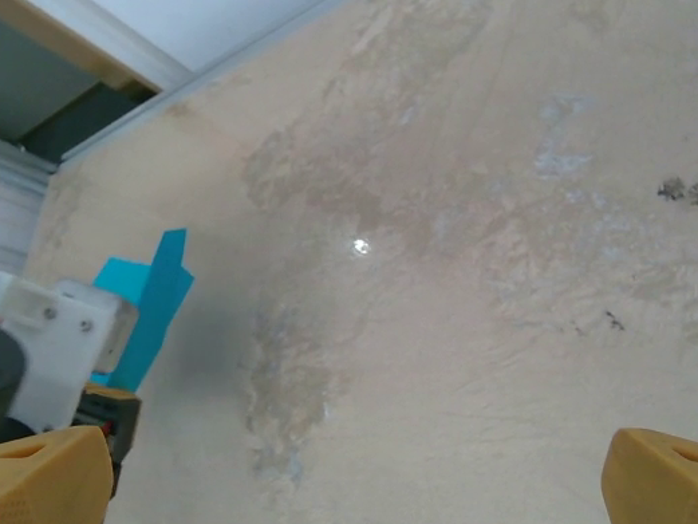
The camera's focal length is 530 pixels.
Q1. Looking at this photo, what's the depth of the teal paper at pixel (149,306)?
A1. About 39.3 cm.

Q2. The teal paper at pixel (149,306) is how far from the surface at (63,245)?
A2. Straight line: 37.2 cm.

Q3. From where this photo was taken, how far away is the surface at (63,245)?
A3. Roughly 68.6 cm from the viewpoint.

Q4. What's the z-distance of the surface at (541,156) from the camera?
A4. 31.0 cm, roughly.

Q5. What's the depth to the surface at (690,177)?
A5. Roughly 25.7 cm.

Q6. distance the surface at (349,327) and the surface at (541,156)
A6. Around 16.3 cm, point to point.

